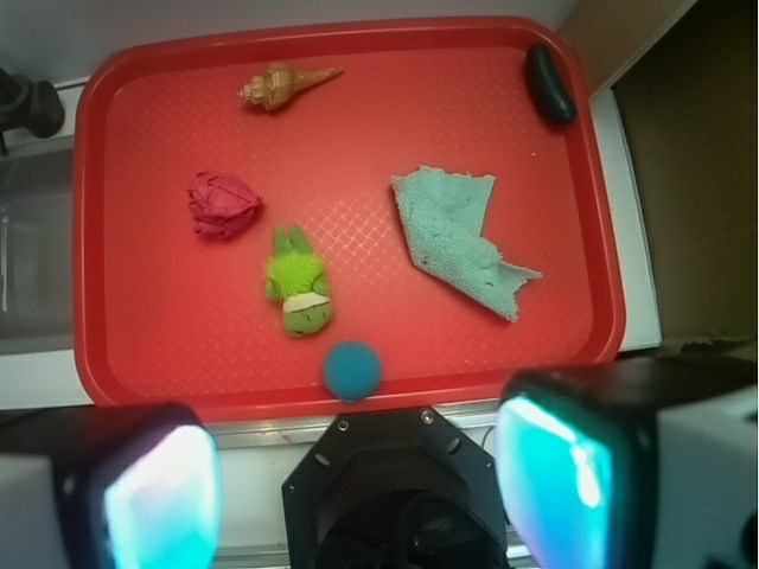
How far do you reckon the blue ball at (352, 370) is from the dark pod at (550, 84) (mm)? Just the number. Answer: 268
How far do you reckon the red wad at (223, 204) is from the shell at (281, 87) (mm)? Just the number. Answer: 109
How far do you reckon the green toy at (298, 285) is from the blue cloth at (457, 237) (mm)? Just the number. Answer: 120
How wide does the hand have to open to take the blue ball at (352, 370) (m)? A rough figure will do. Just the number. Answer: 0.04
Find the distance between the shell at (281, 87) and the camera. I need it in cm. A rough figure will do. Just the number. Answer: 30
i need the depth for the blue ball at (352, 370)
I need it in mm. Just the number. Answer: 270
